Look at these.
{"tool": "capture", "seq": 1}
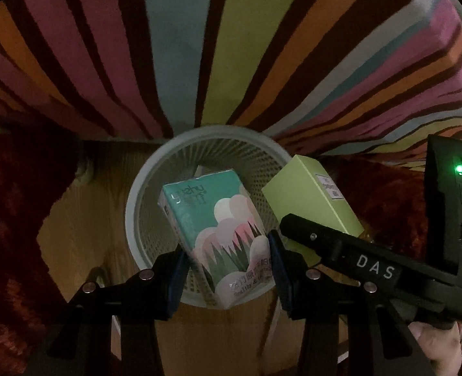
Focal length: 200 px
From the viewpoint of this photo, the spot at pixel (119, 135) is 23.9 centimeters away.
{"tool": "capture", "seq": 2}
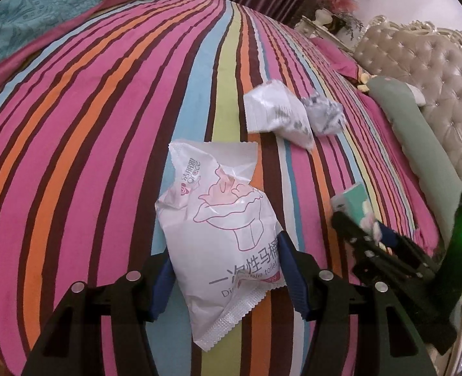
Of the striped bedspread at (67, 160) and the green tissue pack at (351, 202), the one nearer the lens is the striped bedspread.
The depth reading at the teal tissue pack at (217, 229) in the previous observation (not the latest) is 9.6 centimeters.
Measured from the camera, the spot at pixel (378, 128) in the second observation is 54.5 centimeters away.
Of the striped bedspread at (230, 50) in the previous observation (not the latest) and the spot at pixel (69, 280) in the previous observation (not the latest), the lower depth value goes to the striped bedspread at (230, 50) in the previous observation (not the latest).
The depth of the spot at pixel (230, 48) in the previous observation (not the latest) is 9.3 centimeters.
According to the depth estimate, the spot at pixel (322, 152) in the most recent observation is 26.5 centimeters from the camera.
